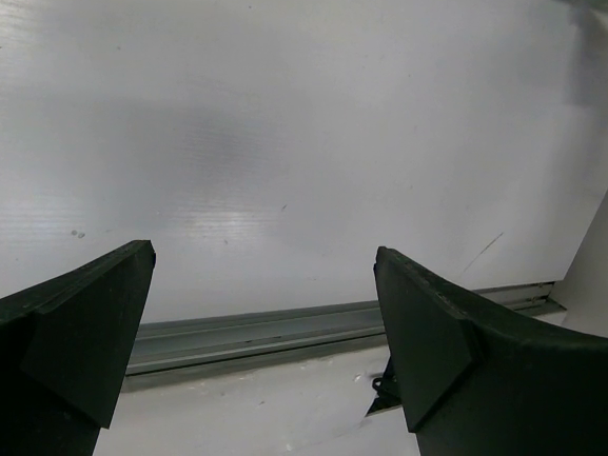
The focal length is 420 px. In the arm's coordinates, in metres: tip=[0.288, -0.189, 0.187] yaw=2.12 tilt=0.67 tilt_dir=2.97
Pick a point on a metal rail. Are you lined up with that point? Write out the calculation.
Metal rail: pixel (257, 326)
Spot straight below the gripper: (156, 145)
Offset right in the picture ≈ 0.082 m
Offset up in the picture ≈ -0.197 m
Picture right, in the arm's axes = (cos(yaw), sin(yaw)) = (cos(2.12), sin(2.12)) = (-0.522, 0.853)
Picture up, in the arm's axes = (-sin(yaw), cos(yaw)) = (-0.853, -0.522)
Move = offset right · picture right + offset up · picture up = 0.082 · (-0.522, 0.853) + (-0.197) · (-0.853, -0.522) = (0.125, 0.173) m
Goal = tip + move = (0.288, -0.189) + (0.125, 0.173) = (0.413, -0.016) m
Distance to move = √(0.125² + 0.173²) = 0.213 m
Lined up (within 0.02 m)? 0.213 ≥ 0.02, so no
